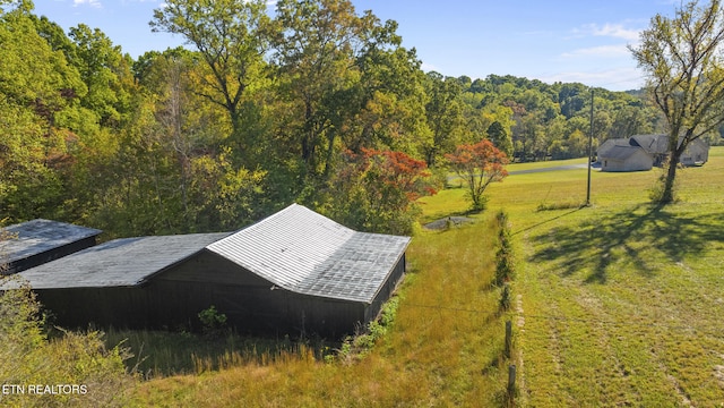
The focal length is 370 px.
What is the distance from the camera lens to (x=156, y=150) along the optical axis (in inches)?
953

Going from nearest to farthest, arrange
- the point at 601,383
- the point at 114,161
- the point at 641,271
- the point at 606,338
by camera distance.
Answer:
the point at 601,383 < the point at 606,338 < the point at 641,271 < the point at 114,161

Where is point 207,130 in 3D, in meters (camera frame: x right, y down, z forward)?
(-10.27, -4.85, 24.80)

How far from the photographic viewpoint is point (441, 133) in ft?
182

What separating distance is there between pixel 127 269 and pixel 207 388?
7627 mm

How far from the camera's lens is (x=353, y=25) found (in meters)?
27.8

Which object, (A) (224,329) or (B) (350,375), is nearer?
(B) (350,375)

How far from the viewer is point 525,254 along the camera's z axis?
2188 centimetres

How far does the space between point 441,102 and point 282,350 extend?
49781mm

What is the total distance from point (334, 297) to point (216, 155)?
56.2ft

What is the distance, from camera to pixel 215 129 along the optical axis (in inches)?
1014

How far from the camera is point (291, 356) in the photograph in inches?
470

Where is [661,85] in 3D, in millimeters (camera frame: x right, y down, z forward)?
(23024, -9097, 28688)

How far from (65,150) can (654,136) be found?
90.5 metres

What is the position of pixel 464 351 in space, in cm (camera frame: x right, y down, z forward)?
(328, 473, 1194)

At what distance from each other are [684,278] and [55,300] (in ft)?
86.1

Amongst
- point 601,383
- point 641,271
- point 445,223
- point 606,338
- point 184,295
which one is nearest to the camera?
point 601,383

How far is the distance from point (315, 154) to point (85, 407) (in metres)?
26.0

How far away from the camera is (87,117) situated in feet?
104

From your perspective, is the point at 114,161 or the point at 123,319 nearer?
the point at 123,319

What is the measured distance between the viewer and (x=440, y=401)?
973 cm

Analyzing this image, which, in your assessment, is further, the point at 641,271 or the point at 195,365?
the point at 641,271

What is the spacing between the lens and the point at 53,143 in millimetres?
25234
